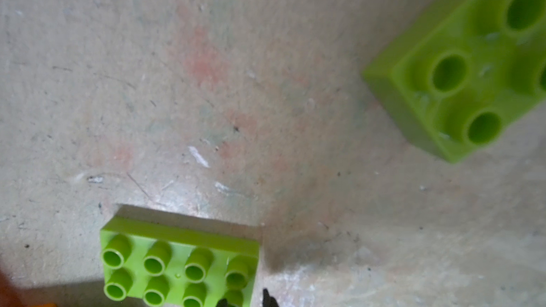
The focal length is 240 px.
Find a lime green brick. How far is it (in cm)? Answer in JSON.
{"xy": [165, 264], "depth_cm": 9.0}
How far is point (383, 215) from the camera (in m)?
0.093
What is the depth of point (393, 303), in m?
0.109
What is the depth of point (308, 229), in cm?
9.8
